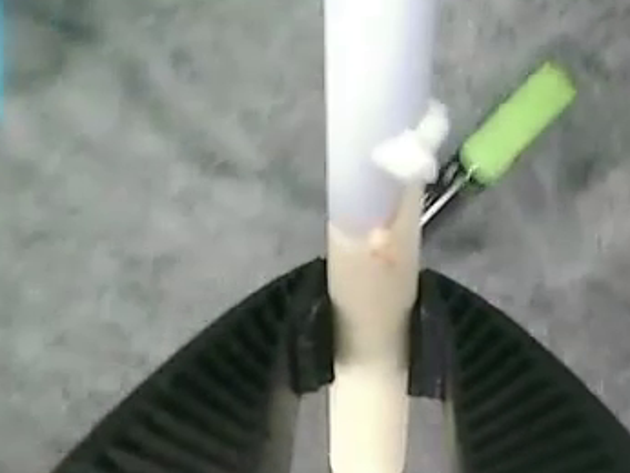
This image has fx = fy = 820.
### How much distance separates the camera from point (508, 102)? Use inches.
6.5

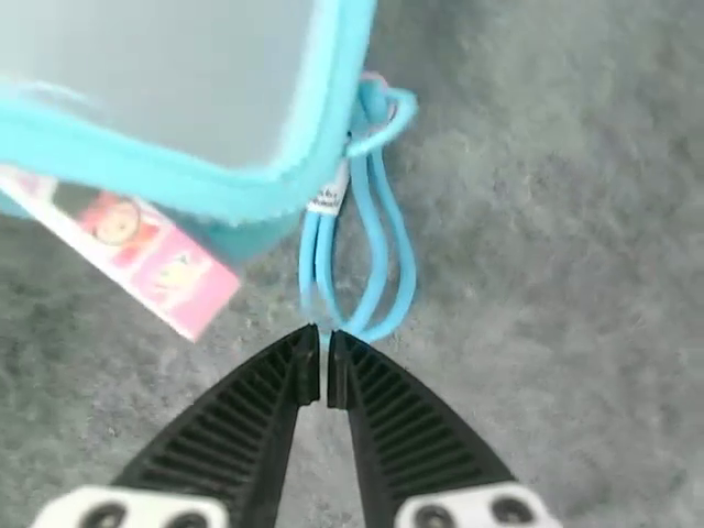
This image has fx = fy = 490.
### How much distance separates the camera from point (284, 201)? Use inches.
4.0

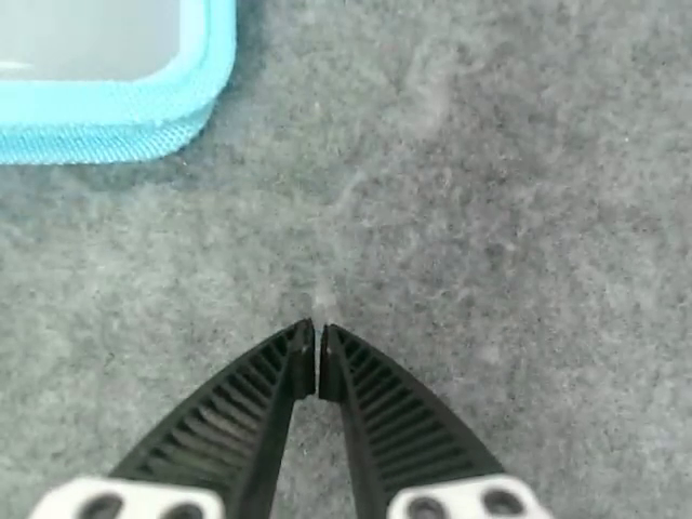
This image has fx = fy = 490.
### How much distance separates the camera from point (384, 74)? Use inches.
5.6

